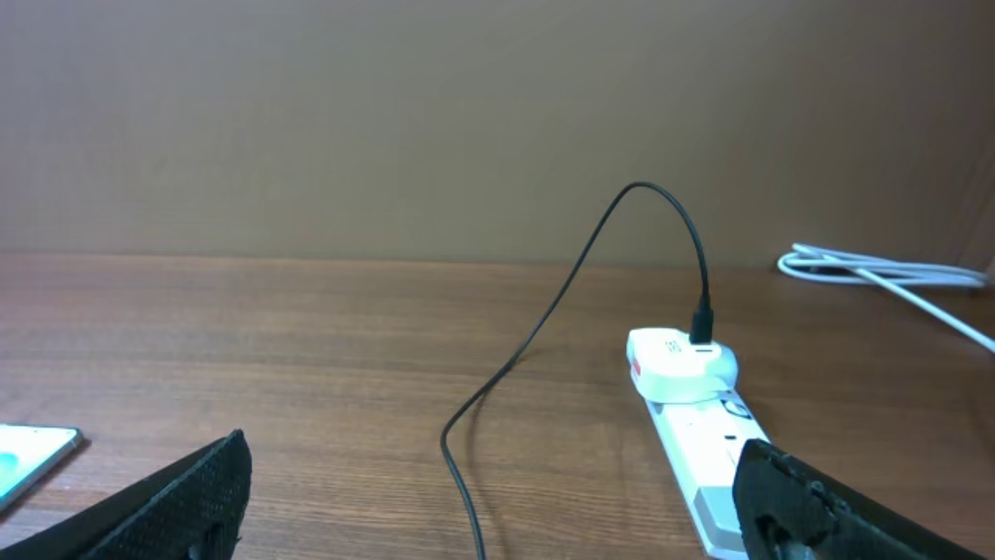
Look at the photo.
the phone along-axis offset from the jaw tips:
19 centimeters
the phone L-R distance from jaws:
left: 32 centimeters
